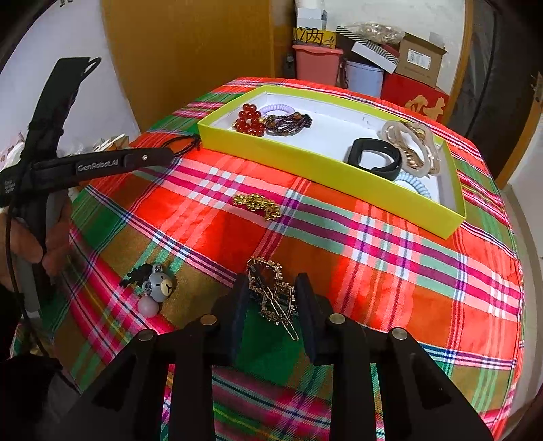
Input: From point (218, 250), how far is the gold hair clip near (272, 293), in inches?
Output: Approximately 2.1 in.
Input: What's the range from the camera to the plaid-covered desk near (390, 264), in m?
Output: Approximately 0.134 m.
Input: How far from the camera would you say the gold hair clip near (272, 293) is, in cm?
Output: Approximately 12.4 cm.
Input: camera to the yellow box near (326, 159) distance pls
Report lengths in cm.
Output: Approximately 15.7 cm.
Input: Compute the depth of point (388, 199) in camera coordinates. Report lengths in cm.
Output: Approximately 15.3 cm.
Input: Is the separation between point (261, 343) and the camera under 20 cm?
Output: Yep.
